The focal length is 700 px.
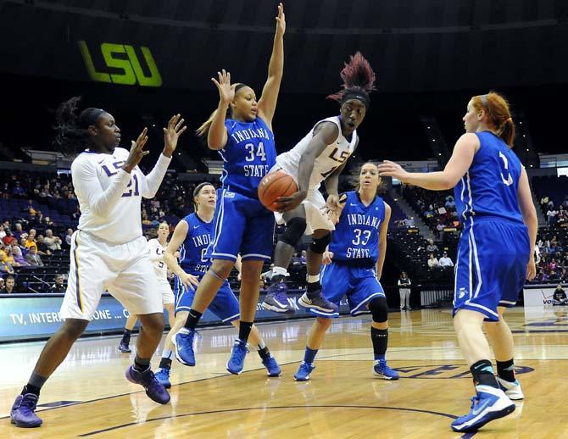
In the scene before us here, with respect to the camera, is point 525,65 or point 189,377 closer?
point 189,377

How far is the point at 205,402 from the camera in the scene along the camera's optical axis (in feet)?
17.6

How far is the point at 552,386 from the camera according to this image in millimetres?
5453

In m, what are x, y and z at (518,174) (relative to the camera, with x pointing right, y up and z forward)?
(1.51, 0.29, 4.50)

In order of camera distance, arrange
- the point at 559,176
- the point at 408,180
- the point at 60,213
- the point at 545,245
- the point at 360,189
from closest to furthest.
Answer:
the point at 408,180 < the point at 360,189 < the point at 60,213 < the point at 545,245 < the point at 559,176

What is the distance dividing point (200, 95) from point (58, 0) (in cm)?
640

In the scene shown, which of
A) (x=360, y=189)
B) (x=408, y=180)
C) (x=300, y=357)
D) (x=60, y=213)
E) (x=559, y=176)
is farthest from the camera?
(x=559, y=176)

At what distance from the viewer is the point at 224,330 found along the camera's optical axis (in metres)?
14.7

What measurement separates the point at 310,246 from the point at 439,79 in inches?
884

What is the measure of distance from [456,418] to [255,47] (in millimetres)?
22680

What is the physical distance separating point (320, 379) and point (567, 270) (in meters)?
19.4

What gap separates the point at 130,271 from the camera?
4.89 meters

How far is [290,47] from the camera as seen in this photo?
26172 mm

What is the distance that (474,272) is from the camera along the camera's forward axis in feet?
13.7

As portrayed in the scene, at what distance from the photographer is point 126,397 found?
580cm

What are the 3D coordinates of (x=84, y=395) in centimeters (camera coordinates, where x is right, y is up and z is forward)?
(-172, -151, 600)

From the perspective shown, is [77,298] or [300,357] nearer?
[77,298]

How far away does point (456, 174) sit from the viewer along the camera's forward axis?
426 centimetres

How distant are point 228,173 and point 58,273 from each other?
10357mm

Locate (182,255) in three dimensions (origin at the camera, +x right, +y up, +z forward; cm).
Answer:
(-109, -39, 748)

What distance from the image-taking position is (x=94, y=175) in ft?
16.1

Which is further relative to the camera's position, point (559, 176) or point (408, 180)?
point (559, 176)

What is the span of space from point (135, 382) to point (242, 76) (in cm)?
2186
